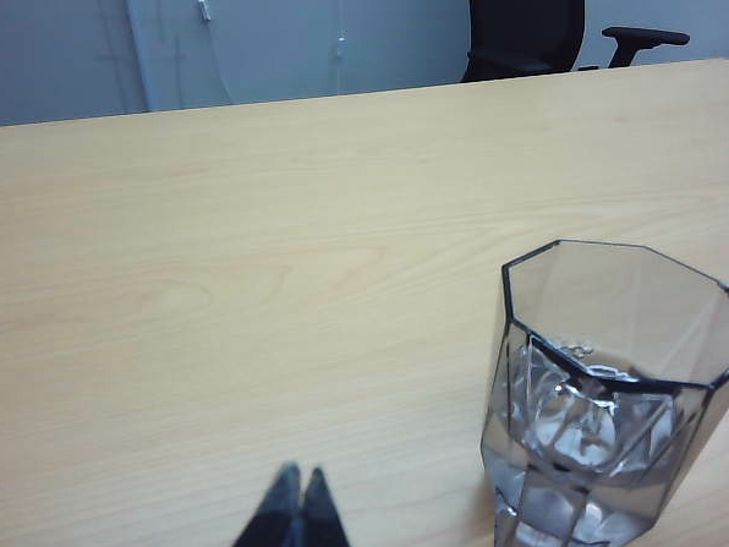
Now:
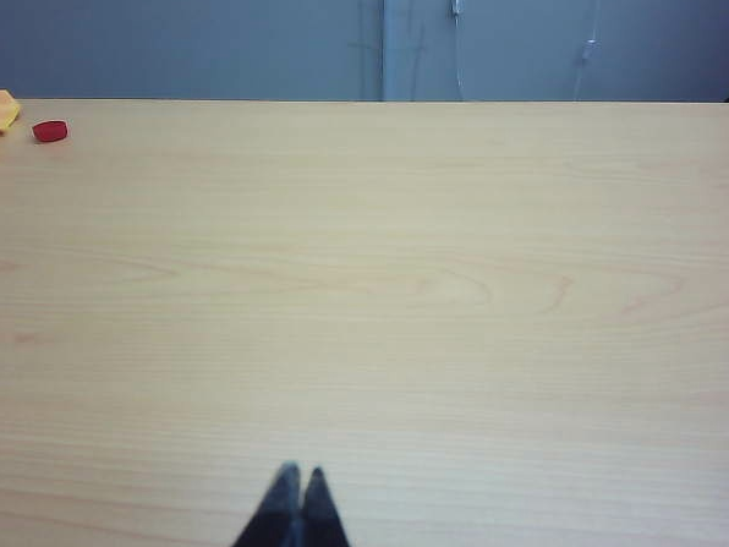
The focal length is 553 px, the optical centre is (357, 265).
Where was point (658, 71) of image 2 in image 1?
[404, 63]
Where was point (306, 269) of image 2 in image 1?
[6, 310]
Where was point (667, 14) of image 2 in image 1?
[401, 10]
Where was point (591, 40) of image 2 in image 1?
[341, 39]
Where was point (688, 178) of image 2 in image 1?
[396, 157]
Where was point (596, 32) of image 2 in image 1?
[344, 31]
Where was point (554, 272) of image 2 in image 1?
[275, 262]
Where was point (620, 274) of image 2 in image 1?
[333, 253]
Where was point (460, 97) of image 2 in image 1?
[230, 102]
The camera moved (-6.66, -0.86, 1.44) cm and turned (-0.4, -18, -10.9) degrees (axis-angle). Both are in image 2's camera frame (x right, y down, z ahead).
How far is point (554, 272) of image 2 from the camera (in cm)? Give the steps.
Match in image 1: (275, 262)
Lens distortion: small
Corrected for the turn = (275, 262) rotated by (0.4, 18, 10.9) degrees = (452, 259)
Parallax in x = 452 - 554 = -102 px
Pixels from centre = 452 - 357 = 95 px
Depth = (focal length * move right - pixels from centre * move ahead) / parallax = (553 * (-6.66) - 95 * 1.44) / (-102) = (-3682.98 - 136.8) / (-102) = -3819.78 / (-102) = 37.4 cm
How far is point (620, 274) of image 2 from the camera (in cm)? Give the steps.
Match in image 1: (333, 253)
Lens distortion: small
Corrected for the turn = (333, 253) rotated by (0.4, 18, 10.9) degrees = (513, 261)
Parallax in x = 513 - 620 = -107 px
Pixels from centre = 513 - 357 = 156 px
Depth = (focal length * move right - pixels from centre * move ahead) / parallax = (553 * (-6.66) - 156 * 1.44) / (-107) = (-3682.98 - 224.64) / (-107) = -3907.62 / (-107) = 36.5 cm
